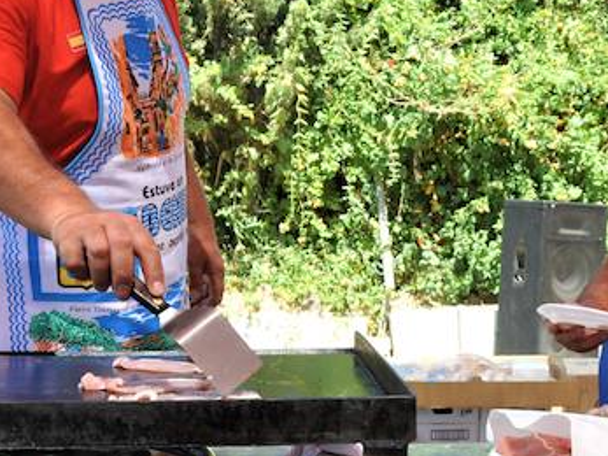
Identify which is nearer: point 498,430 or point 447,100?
point 498,430

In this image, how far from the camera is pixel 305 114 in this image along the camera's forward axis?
809 centimetres

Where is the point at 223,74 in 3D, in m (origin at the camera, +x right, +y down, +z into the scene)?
(-0.47, -0.90, 7.85)

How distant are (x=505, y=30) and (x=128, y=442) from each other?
283 inches

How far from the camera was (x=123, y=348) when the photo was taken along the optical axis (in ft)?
7.19

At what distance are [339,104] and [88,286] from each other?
5.77 metres

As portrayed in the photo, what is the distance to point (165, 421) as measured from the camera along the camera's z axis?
1.50m

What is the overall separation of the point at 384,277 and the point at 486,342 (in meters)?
0.77

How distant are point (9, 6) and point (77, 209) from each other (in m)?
0.57

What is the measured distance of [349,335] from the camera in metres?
8.19

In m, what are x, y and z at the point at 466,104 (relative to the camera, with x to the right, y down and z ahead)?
(0.97, -0.73, 7.89)

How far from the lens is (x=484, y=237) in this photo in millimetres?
8160

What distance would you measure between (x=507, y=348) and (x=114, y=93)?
4467mm

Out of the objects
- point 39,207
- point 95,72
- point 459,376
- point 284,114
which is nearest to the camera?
point 39,207

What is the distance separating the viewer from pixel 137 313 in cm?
242

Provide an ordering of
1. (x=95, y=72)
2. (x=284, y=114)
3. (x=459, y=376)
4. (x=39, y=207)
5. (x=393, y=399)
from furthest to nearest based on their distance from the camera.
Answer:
(x=284, y=114) > (x=459, y=376) > (x=95, y=72) > (x=39, y=207) > (x=393, y=399)

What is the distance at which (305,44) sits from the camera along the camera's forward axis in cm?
801

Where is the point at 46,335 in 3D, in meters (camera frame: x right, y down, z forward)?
(-0.44, 0.19, 2.36)

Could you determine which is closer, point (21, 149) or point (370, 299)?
point (21, 149)

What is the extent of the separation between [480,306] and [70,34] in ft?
20.1

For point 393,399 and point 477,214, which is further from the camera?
point 477,214

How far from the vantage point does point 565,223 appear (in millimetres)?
6301

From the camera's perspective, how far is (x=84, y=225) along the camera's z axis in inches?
67.9
